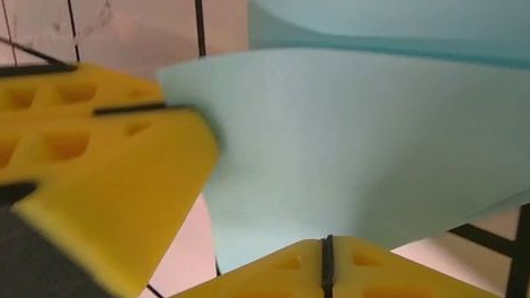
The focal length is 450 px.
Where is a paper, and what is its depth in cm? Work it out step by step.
Pixel: (385, 149)
Opposite edges: (416, 58), (439, 230)
Size in pixels = √((439 − 416)² + (230 − 58)²) = 174 px
Actual size ≈ 3.7 cm
Depth = focal length × actual size / size in pixels = 450 × 3.7 / 174 = 9.6 cm
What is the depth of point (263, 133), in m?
0.109
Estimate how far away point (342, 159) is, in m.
0.101
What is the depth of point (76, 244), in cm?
8.2
